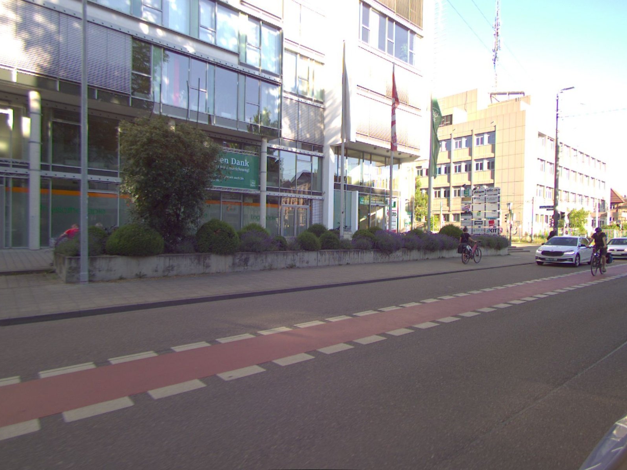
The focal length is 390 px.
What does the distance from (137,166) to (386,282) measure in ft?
25.8

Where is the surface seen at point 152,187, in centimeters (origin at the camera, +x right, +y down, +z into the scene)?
(-447, -126, 1081)

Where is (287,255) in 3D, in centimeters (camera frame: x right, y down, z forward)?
(-92, 70, 1377)

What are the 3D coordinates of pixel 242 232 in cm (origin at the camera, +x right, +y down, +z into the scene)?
(-247, -9, 1363)

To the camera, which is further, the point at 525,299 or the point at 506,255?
the point at 506,255

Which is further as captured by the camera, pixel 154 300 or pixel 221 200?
pixel 221 200

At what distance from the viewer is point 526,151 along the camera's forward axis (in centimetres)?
6613

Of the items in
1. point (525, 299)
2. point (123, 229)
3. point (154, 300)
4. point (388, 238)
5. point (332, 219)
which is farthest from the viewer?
point (332, 219)

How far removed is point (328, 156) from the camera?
27276mm

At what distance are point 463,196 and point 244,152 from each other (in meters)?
14.7

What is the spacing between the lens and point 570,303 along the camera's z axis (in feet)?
27.3

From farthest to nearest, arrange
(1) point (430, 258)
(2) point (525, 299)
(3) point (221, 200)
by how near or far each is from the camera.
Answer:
1. (3) point (221, 200)
2. (1) point (430, 258)
3. (2) point (525, 299)

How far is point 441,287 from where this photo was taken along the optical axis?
10.7m

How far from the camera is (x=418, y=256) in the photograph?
1867 centimetres

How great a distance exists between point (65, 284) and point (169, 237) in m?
3.29

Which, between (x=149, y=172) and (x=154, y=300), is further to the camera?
(x=149, y=172)

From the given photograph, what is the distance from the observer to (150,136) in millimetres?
10676

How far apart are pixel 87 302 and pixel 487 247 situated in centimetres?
2128

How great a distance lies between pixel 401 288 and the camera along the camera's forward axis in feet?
35.2

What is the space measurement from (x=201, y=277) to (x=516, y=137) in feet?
231

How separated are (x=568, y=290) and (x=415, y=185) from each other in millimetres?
36185

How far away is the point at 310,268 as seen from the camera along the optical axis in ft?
45.2

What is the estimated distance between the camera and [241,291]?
369 inches
